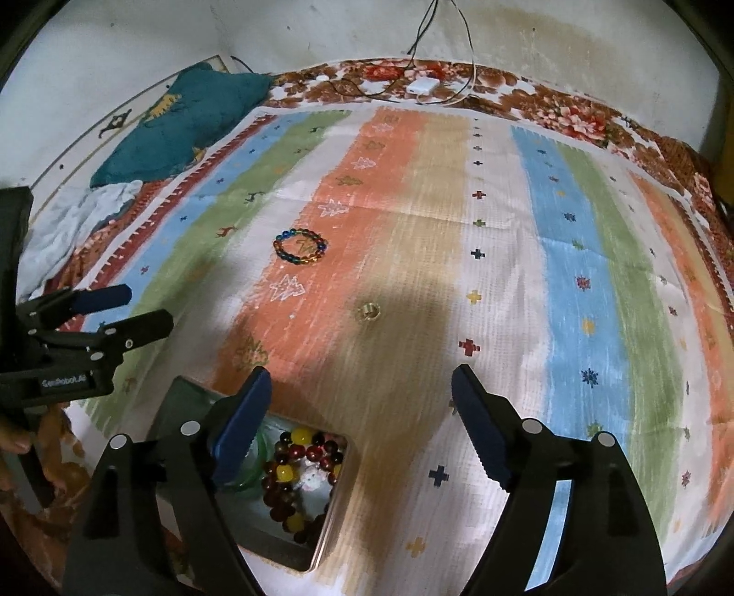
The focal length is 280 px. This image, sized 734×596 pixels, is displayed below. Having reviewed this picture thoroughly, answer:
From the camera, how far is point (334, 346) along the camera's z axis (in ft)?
0.82

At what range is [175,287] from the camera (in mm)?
308

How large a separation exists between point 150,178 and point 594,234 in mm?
929

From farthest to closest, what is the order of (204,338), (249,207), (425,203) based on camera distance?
(249,207), (425,203), (204,338)

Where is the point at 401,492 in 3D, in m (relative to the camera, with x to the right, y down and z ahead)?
(0.026, 0.139, 0.170)

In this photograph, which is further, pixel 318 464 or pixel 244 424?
pixel 318 464

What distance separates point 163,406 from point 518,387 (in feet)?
0.92

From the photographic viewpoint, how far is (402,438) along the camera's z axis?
7.78 inches

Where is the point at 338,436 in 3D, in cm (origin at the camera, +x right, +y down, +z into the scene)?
(-1.6, 7.9, 15.0)

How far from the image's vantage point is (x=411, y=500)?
161 millimetres

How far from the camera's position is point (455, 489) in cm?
16.4

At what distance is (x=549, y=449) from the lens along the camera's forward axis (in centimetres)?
6.1

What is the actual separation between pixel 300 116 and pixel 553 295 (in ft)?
2.27

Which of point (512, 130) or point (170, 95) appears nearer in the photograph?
point (512, 130)

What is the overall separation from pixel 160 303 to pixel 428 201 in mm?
382

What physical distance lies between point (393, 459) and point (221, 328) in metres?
0.21

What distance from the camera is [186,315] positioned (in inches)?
11.03

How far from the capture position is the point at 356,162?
43.0 cm

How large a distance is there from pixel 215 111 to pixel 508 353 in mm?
884

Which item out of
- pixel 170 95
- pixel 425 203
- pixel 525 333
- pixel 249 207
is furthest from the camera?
pixel 170 95

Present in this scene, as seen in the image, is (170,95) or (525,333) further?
(170,95)

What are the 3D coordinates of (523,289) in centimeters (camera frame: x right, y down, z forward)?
(16.4, -1.2, 26.2)

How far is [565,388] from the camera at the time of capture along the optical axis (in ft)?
0.66
